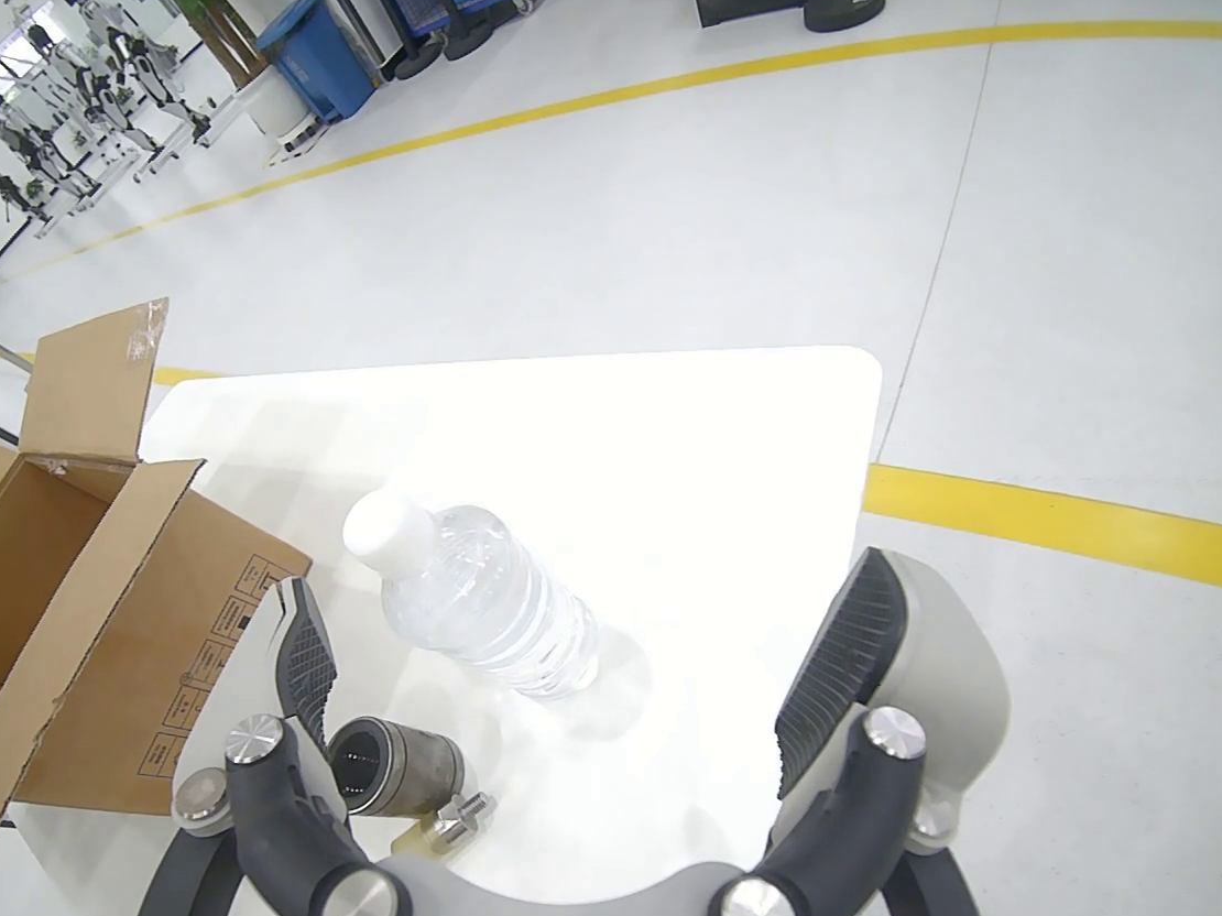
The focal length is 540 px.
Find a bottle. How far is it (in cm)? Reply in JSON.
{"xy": [464, 589], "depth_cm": 21.9}
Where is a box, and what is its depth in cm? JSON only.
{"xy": [72, 617], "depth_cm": 29.9}
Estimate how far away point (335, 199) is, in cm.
241.7
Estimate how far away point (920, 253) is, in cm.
110.7
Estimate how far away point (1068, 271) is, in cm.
95.0
